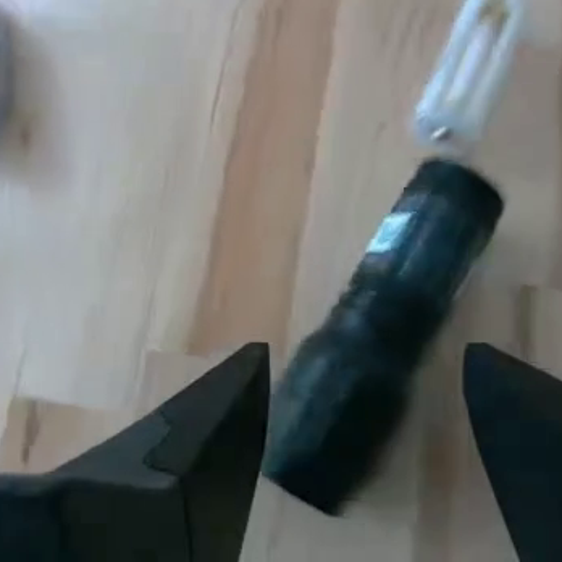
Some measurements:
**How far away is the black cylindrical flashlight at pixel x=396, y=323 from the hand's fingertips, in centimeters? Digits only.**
1.9

